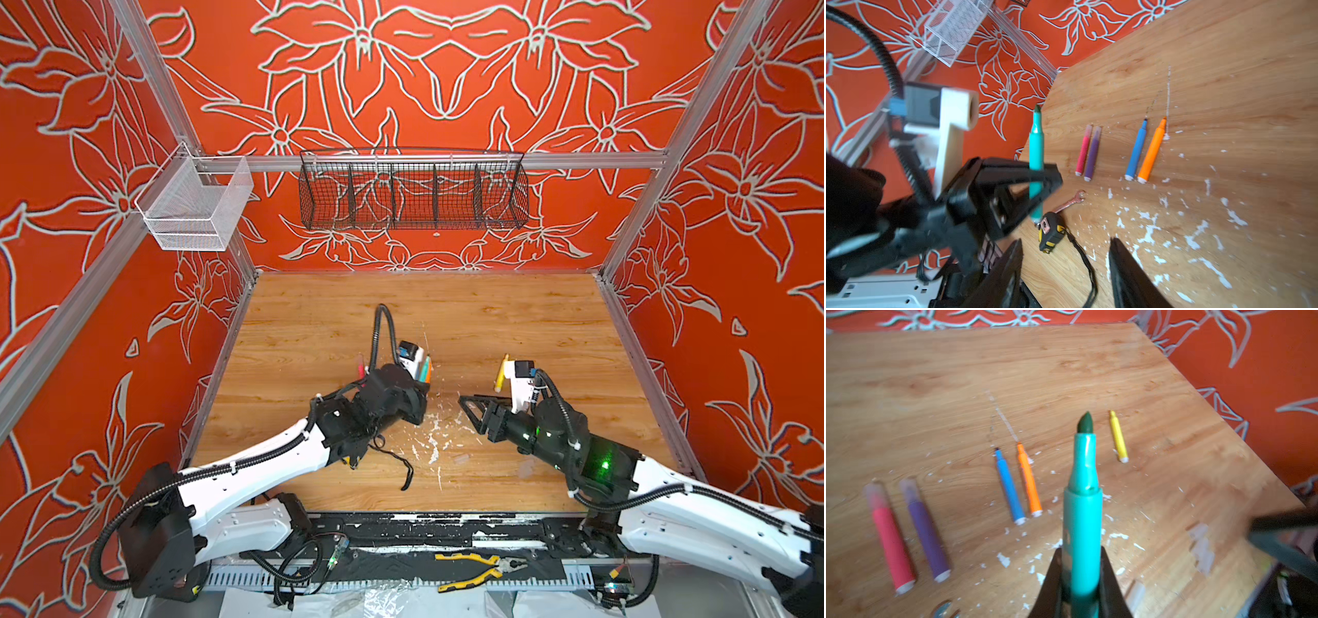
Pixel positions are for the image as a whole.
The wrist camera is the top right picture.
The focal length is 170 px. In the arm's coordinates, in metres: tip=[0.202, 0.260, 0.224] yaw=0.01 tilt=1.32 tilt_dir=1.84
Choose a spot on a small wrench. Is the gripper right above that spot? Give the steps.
Small wrench: at (1069, 202)
Going straight down, the gripper lands at: (1190, 284)
Offset right in the image ≈ -0.179 m
Offset up in the image ≈ 0.157 m
Image right, in the arm's axes = (cos(yaw), sin(yaw)) = (cos(0.01), sin(0.01)) = (1.000, 0.010)
Image up, in the arm's axes = (-sin(yaw), cos(yaw)) = (-0.010, 1.000)
Move = offset right × image right + offset up × image up = -0.179 × (1.000, 0.010) + 0.157 × (-0.010, 1.000) = (-0.181, 0.155) m
New position = tip + move = (0.202, 0.260) + (-0.181, 0.155) = (0.021, 0.415) m
Length of the move = √((-0.181)² + 0.155²) = 0.238 m
Lined up (within 0.02 m)? 0.238 ≥ 0.02, so no
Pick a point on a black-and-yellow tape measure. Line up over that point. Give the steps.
Black-and-yellow tape measure: at (1051, 234)
Going straight down, the gripper lands at: (1190, 284)
Offset right in the image ≈ -0.211 m
Offset up in the image ≈ 0.095 m
Image right, in the arm's axes = (cos(yaw), sin(yaw)) = (cos(0.01), sin(0.01)) = (1.000, 0.010)
Image up, in the arm's axes = (-sin(yaw), cos(yaw)) = (-0.010, 1.000)
Move = offset right × image right + offset up × image up = -0.211 × (1.000, 0.010) + 0.095 × (-0.010, 1.000) = (-0.212, 0.093) m
New position = tip + move = (0.202, 0.260) + (-0.212, 0.093) = (-0.010, 0.353) m
Length of the move = √((-0.212)² + 0.093²) = 0.232 m
Already lined up (within 0.02 m)? 0.232 ≥ 0.02, so no
